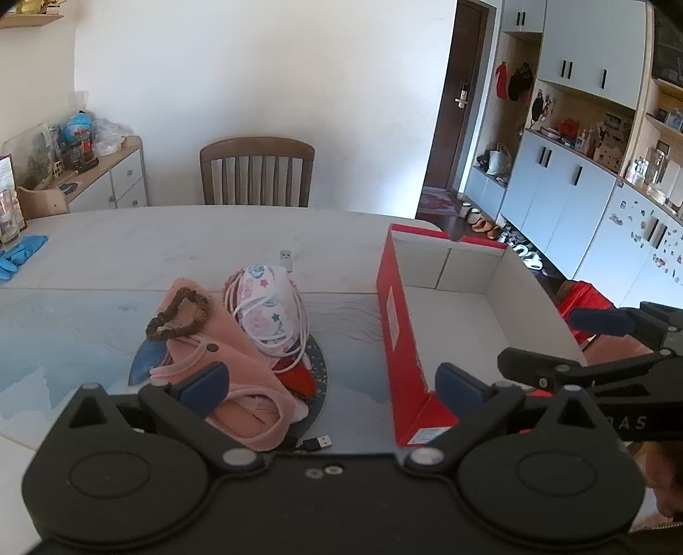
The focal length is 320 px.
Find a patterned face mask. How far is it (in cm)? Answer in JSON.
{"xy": [266, 299], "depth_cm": 32.2}
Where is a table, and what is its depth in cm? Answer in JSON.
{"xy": [127, 239], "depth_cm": 52.5}
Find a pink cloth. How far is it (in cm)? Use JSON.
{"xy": [238, 384], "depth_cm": 25.0}
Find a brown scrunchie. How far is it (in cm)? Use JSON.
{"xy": [179, 316], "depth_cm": 31.7}
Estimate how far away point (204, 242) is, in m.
0.537
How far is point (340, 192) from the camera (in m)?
1.349
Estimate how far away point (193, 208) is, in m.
0.636
